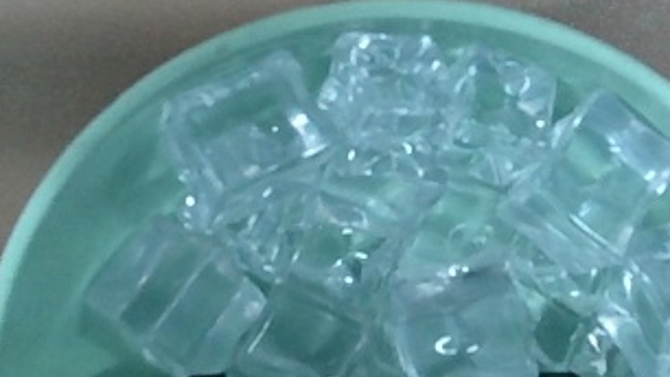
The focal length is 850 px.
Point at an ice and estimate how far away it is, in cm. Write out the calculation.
Position in the image: (167, 288)
Opposite edges: (121, 247), (234, 347)
Size in pixels = √((234 - 121)² + (347 - 247)²) = 151 px
Physical size ≈ 2.8 cm
Distance = focal length × physical size / size in pixels = 850 × 2.8 / 151 = 15.8 cm
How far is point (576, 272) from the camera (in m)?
0.159
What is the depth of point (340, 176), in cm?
16.0
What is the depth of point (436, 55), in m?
0.152
